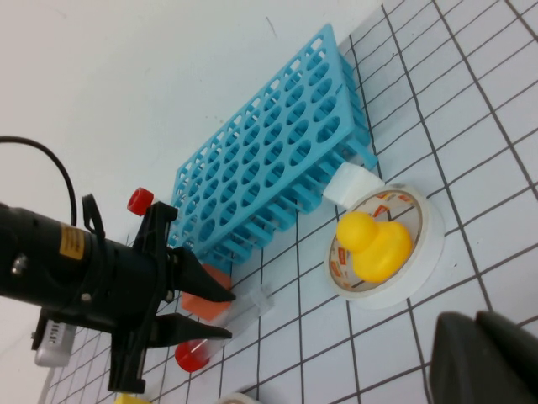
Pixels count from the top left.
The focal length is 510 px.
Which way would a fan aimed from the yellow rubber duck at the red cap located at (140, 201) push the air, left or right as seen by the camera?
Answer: Left.
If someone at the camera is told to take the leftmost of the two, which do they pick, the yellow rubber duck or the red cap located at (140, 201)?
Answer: The red cap.
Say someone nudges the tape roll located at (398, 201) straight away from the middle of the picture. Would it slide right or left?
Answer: Right.
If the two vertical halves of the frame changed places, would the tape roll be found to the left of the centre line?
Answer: Yes.
